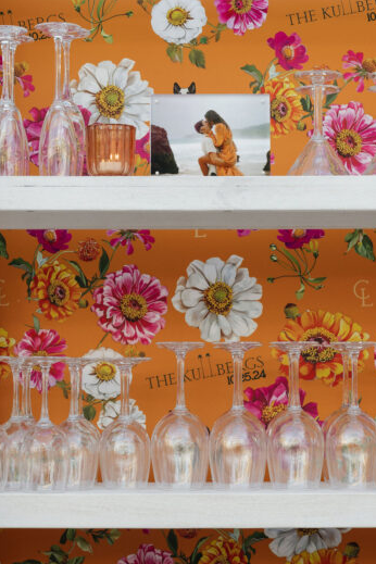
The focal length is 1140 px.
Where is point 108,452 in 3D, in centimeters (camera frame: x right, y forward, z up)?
(-13, 180, -27)

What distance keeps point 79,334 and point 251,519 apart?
596 millimetres

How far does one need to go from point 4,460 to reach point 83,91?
763mm

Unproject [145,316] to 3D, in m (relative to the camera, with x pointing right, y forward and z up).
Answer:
(-0.08, 2.14, -0.07)

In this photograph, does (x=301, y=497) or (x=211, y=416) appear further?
(x=211, y=416)

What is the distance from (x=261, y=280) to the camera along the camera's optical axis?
215 cm

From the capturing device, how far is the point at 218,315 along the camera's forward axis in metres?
2.13

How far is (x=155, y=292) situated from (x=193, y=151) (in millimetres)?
286

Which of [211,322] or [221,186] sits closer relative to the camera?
[221,186]

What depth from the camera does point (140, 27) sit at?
7.23 feet

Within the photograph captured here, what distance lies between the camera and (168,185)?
1.77 meters

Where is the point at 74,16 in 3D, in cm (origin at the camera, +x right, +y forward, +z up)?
(-21, 221, 50)

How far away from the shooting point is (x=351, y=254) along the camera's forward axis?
2155 mm

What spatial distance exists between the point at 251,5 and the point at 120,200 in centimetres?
63

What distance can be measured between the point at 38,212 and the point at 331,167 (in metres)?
0.47

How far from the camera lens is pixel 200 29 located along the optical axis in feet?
7.20

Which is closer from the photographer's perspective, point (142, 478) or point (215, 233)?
point (142, 478)

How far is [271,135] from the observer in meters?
2.19

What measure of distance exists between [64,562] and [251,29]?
106cm

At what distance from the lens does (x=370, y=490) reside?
1747mm

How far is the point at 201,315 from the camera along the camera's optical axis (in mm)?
2134
